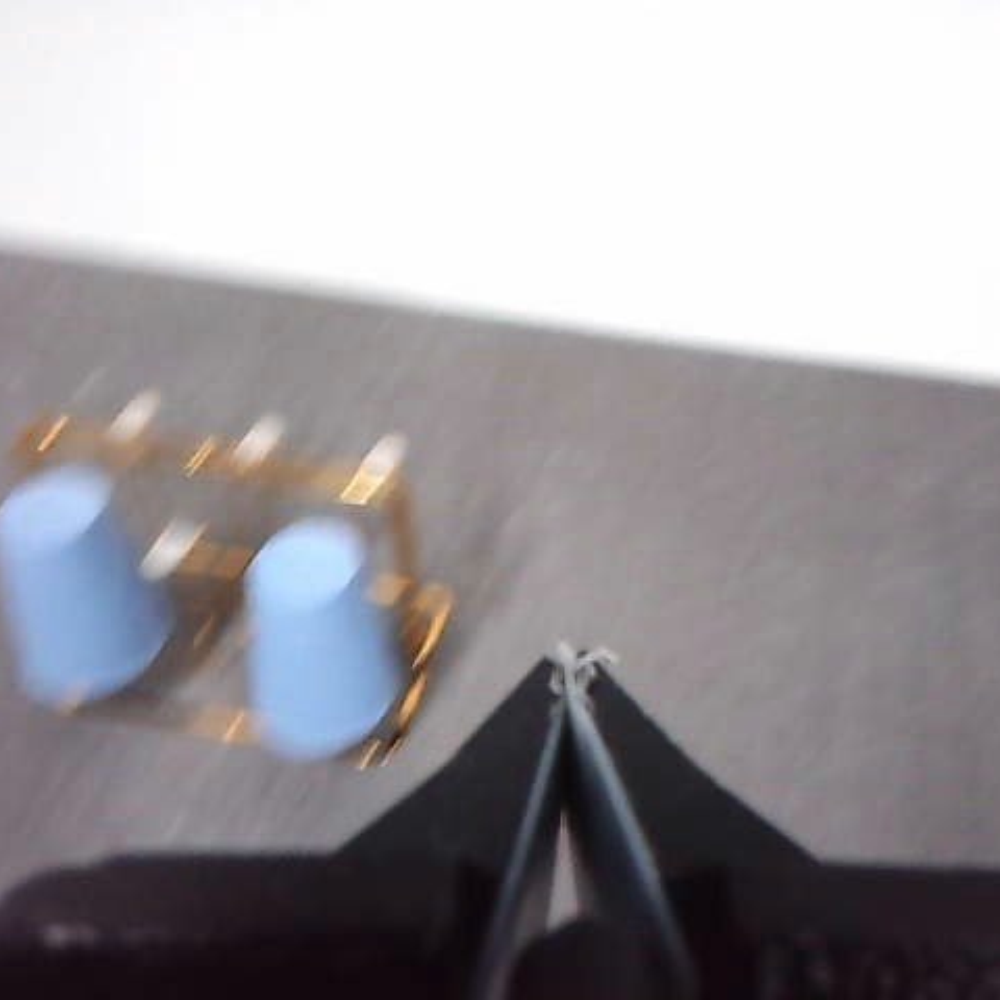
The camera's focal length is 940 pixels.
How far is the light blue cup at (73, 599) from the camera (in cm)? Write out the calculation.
Actual size ~ 12.8 cm
Edges: (17, 487), (118, 688)
Size in pixels = sqrt((118 - 17)**2 + (688 - 487)**2) = 225 px
Distance from the camera = focal length * actual size / size in pixels = 940 * 12.8 / 225 = 53.5 cm
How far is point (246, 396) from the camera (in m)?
0.816
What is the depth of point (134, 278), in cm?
92.9
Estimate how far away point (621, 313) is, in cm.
91.1
